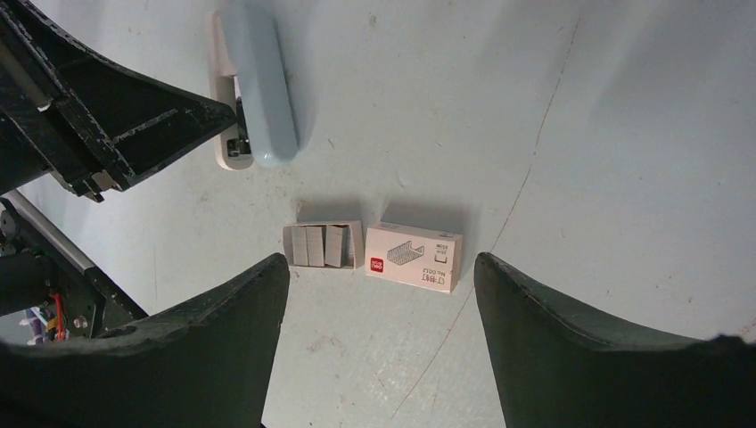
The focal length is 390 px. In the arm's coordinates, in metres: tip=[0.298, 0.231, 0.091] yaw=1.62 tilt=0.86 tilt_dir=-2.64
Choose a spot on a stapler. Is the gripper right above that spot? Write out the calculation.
Stapler: pixel (259, 89)
Where the gripper would land: (444, 229)
Gap right in the picture ~ -0.115 m
Gap up in the picture ~ 0.085 m
Picture right, in the arm's axes = (cos(yaw), sin(yaw)) = (cos(1.62), sin(1.62)) = (-0.049, 0.999)
Picture up, in the arm's axes = (-sin(yaw), cos(yaw)) = (-0.999, -0.049)
Move = gap right * picture right + gap up * picture up = -0.115 * (-0.049, 0.999) + 0.085 * (-0.999, -0.049) = (-0.079, -0.119) m
New position = tip + move = (0.298, 0.231) + (-0.079, -0.119) = (0.219, 0.112) m
Distance to move = sqrt((-0.079)**2 + (-0.119)**2) = 0.143 m
Lined up (within 0.02 m)? 0.143 >= 0.02, so no
